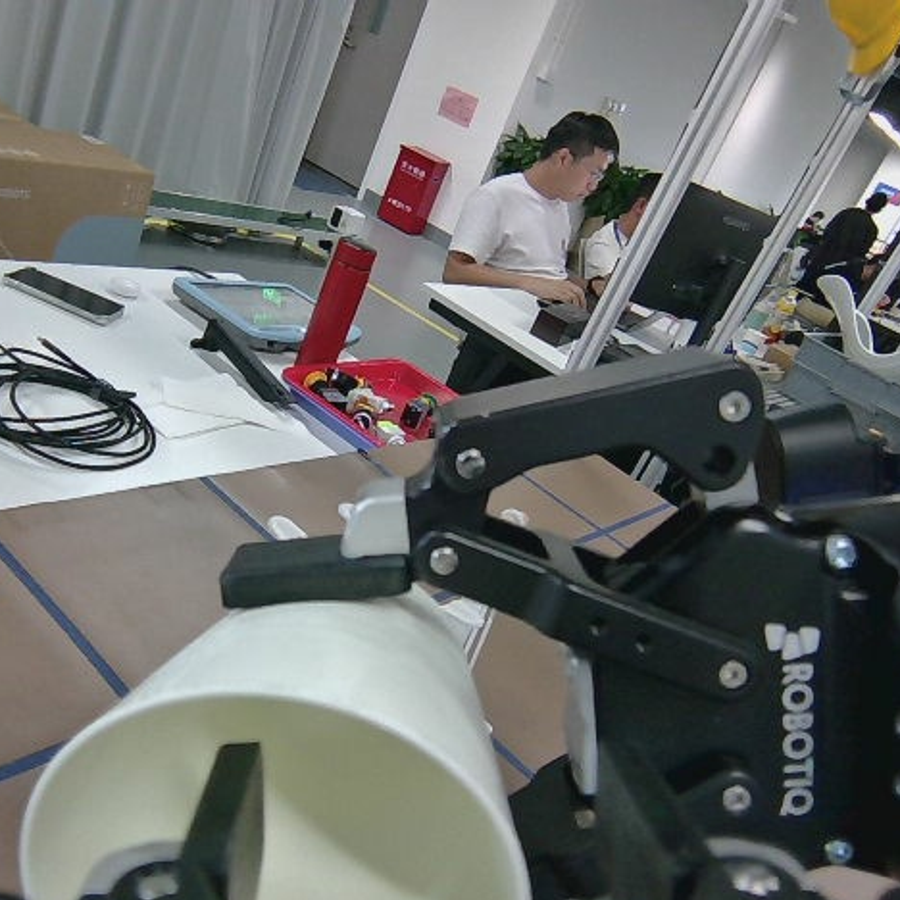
Q1. How distant is the white cup at (389, 825) from the gripper fingertips (mm)?
A1. 24 millimeters

